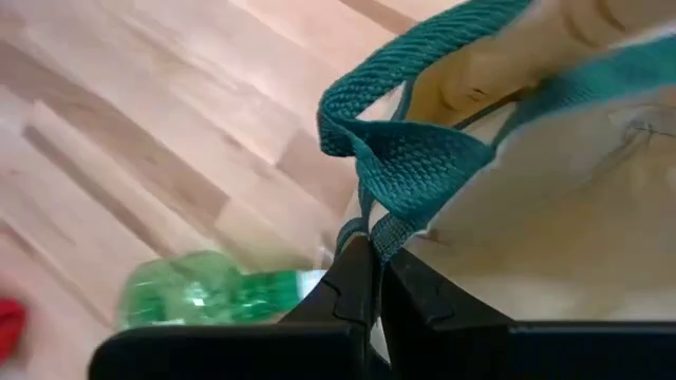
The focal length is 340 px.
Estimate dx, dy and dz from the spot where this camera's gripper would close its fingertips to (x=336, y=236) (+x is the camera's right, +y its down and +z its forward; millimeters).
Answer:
(-17, 18, 158)

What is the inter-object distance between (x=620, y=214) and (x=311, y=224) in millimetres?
211

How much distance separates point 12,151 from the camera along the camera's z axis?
1.142 ft

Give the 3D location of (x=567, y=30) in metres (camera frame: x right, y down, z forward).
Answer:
(0.143, -0.103, 0.218)

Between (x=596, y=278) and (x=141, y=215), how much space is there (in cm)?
36.5

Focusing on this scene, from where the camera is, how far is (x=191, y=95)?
293 mm

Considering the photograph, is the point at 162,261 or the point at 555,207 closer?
the point at 555,207

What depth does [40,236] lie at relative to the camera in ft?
1.13

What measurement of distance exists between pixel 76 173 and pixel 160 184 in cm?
9.8

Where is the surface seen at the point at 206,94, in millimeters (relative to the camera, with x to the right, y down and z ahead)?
(-117, -81, 289)

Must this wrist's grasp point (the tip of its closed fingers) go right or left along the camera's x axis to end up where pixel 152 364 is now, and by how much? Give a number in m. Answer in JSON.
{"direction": "left", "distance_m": 0.030}

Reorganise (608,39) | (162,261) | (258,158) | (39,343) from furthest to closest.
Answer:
(39,343), (162,261), (258,158), (608,39)

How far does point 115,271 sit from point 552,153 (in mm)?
384

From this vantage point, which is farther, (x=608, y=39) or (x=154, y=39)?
(x=154, y=39)

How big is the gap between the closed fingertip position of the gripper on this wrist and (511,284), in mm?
171

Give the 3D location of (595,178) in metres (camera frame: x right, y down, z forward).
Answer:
(0.162, -0.007, 0.219)

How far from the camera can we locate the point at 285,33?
268 millimetres

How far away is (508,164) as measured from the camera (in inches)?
9.03

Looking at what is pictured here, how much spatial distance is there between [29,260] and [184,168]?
0.21 meters

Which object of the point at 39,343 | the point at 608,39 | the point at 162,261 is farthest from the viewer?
the point at 39,343

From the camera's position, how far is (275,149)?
27.6cm

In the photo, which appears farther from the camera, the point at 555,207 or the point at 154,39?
the point at 154,39

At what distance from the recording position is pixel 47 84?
33.2 cm

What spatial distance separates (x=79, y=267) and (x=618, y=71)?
1.558 ft

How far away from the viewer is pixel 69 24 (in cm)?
32.1

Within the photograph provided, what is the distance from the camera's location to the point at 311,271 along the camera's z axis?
262 mm

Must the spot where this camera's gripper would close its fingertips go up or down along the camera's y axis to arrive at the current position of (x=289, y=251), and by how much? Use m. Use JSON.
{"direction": "down", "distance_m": 0.031}
